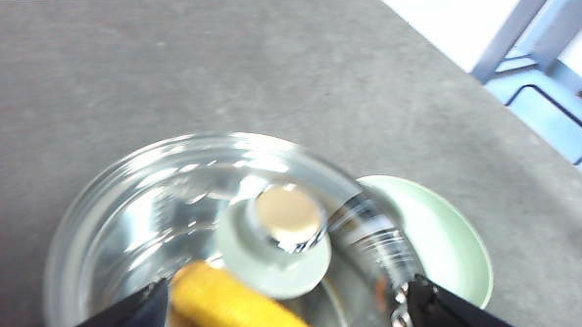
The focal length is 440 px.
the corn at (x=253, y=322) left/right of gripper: Left
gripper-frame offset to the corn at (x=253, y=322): Left 0.019 m, then down 0.072 m, then forward 0.085 m
